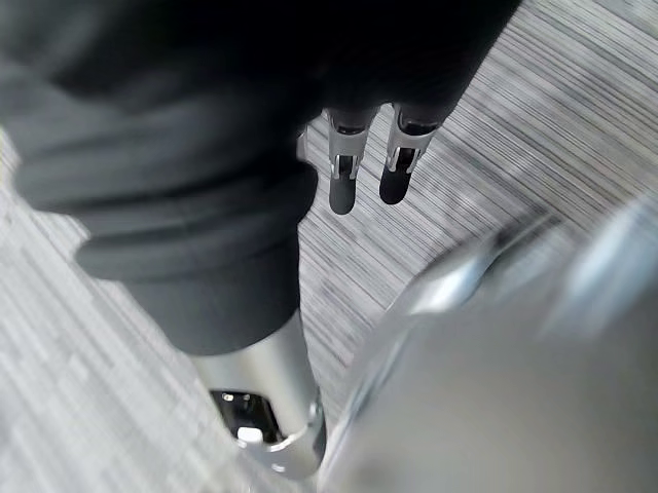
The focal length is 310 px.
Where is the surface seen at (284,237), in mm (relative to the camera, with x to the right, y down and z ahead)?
(-7, -4, 60)

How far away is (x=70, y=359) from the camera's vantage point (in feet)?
2.68

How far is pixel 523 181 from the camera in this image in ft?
1.36

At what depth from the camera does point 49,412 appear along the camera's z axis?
0.87 metres

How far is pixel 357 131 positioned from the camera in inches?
5.70

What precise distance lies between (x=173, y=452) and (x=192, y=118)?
2.774ft

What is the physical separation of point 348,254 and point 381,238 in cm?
6.1

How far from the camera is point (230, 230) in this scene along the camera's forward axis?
2.09 inches

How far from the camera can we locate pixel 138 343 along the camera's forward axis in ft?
2.35

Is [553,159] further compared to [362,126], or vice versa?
[553,159]

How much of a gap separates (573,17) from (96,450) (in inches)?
50.15

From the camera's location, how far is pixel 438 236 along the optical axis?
454mm

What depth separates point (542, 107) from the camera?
1.329 feet

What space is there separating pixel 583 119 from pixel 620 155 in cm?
6.2

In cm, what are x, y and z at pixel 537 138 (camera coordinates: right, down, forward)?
(28.4, -15.9, 40.8)

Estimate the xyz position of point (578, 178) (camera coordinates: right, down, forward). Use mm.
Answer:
(327, -103, 394)

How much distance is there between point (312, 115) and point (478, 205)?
1.437 ft

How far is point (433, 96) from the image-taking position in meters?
0.08

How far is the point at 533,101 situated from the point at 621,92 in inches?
3.76

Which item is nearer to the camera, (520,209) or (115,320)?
(520,209)

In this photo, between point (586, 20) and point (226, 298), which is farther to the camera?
point (586, 20)

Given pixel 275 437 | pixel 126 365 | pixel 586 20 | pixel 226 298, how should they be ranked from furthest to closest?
pixel 126 365 > pixel 586 20 > pixel 275 437 > pixel 226 298

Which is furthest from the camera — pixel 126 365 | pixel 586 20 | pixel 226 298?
pixel 126 365
